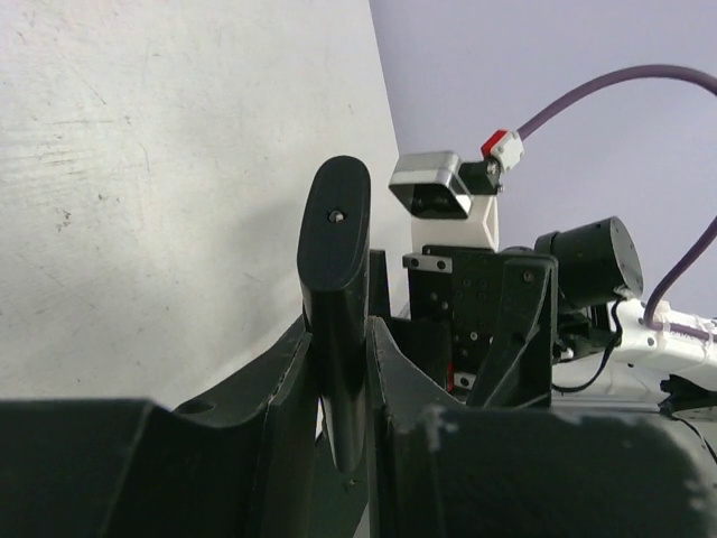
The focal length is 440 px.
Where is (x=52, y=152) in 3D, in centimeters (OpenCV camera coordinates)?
(-15.9, -6.3, 22.8)

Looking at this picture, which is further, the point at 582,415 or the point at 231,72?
the point at 231,72

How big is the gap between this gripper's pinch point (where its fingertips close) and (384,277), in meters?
0.137

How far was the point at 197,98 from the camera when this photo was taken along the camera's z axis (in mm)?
332

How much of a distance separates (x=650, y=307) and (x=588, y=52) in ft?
1.551

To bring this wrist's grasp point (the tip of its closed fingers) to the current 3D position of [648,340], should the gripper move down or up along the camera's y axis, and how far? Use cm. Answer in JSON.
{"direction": "down", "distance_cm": 4.0}

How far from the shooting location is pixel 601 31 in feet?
2.119

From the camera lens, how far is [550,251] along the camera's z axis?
303 mm

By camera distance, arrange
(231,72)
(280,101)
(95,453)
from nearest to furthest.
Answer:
(95,453)
(231,72)
(280,101)

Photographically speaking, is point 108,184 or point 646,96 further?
point 646,96

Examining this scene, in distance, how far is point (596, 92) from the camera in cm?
67.6

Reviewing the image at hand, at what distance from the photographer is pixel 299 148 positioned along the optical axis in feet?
1.527

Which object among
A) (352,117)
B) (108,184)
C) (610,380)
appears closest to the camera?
(108,184)

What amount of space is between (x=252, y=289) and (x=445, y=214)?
0.597 feet

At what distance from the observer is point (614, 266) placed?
27.3 centimetres

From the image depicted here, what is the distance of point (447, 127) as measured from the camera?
774mm

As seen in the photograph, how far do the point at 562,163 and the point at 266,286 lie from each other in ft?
1.899

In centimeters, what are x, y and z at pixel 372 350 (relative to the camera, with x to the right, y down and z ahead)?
(0.4, 1.9, 10.8)

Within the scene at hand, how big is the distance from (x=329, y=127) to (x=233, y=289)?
27.6 centimetres

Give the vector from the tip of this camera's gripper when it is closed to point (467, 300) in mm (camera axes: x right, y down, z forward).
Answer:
(72, -1, 114)

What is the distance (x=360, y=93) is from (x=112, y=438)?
67.1cm

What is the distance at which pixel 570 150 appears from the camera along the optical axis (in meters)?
0.718

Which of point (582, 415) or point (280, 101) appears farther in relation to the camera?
point (280, 101)

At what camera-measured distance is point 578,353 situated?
0.357 m

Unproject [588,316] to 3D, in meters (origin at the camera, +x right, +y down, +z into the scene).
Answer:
(0.179, 0.033, 0.337)

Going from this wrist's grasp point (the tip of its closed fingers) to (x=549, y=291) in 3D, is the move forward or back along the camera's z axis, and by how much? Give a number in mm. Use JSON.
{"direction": "forward", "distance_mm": 77}

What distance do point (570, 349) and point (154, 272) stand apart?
31.4 centimetres
